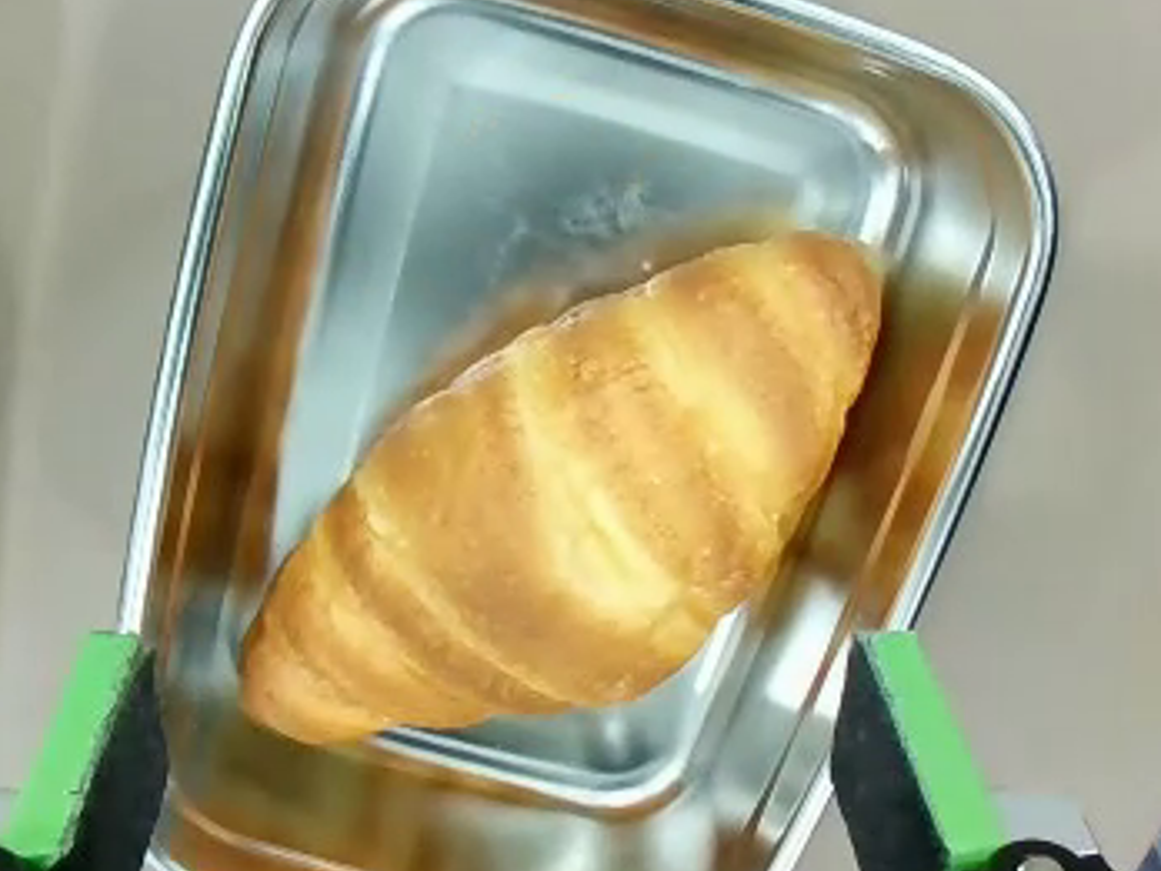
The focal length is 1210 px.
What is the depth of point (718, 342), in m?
0.20
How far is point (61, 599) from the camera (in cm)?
26.0
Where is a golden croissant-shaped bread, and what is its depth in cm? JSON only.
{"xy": [545, 535], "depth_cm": 19.8}
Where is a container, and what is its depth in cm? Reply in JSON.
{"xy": [485, 115], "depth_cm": 22.5}
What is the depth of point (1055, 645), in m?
0.25
